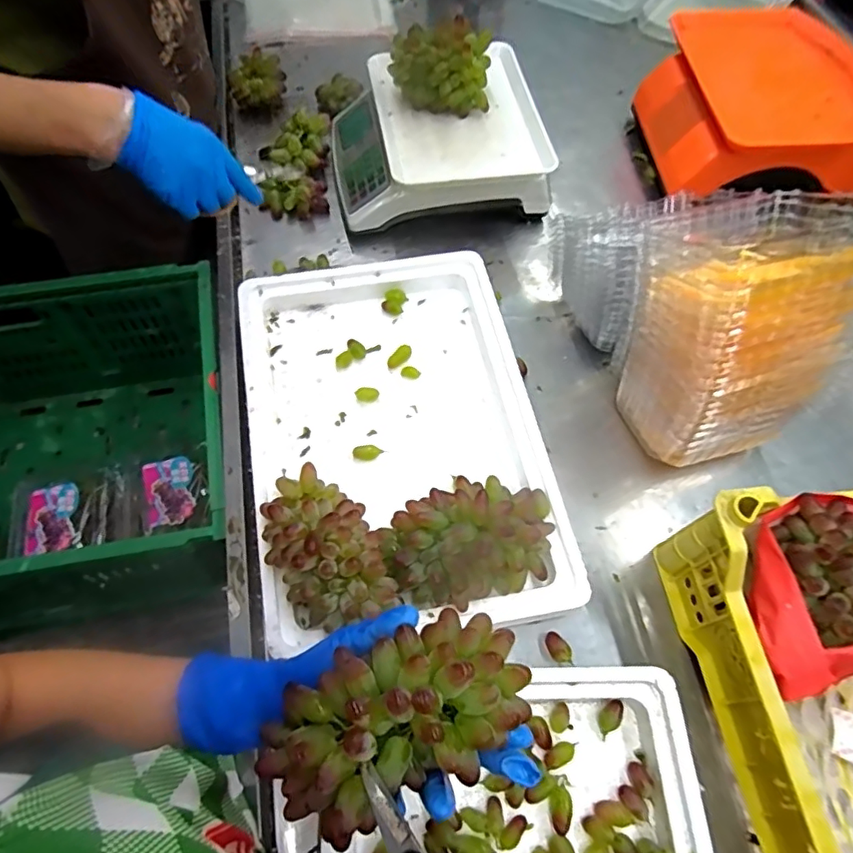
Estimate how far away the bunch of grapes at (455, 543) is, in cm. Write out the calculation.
Edges: (381, 543), (550, 544)
Physical span ≈ 15.8 cm
Span in the image = sqrt((550 - 381)^2 + (544 - 543)^2) = 169 px
Focal length ≈ 550 px
Distance = focal length * physical span / span in the image = 550 * 15.8 / 169 = 51.4 cm
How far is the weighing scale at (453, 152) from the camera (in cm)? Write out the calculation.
Edges: (331, 158), (558, 158)
Physical span ≈ 31.8 cm
Span in the image = 558 - 331 = 227 px
Distance = focal length * physical span / span in the image = 550 * 31.8 / 227 = 77.0 cm
